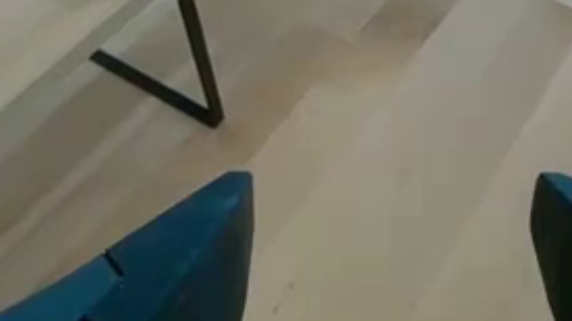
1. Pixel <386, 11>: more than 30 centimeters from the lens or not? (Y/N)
Y
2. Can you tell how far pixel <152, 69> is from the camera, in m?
0.501 meters
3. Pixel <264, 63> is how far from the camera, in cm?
49.7 centimeters
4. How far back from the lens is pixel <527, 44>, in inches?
19.2 inches
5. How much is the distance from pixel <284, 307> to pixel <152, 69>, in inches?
8.3 inches
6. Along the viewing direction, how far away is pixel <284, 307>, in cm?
39.4 centimeters
